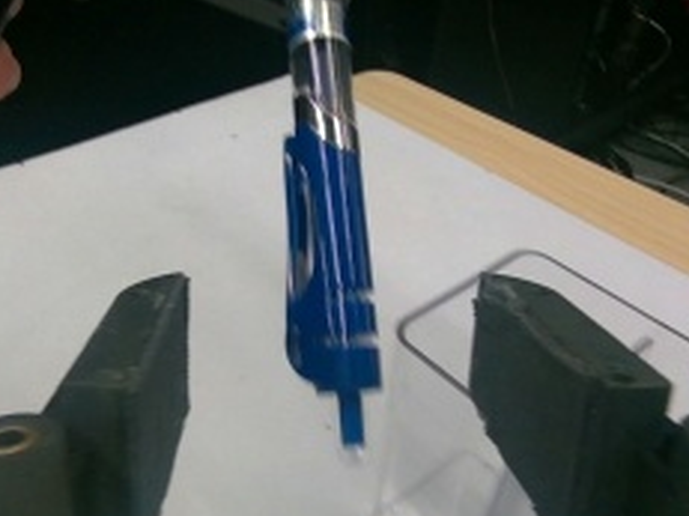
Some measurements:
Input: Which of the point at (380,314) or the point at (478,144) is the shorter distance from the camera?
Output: The nearer one is the point at (380,314).
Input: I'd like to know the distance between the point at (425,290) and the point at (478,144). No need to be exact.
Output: Looks like 20 cm.
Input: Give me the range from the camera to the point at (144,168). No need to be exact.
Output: It's about 42 cm away.
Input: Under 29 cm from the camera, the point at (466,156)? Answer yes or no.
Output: no
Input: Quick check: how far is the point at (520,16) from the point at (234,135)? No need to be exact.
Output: Straight line: 114 cm.
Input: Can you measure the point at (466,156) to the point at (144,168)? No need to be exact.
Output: About 23 cm.
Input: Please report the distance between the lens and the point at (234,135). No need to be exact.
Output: 46 cm from the camera.
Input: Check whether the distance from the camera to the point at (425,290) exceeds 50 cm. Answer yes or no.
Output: no
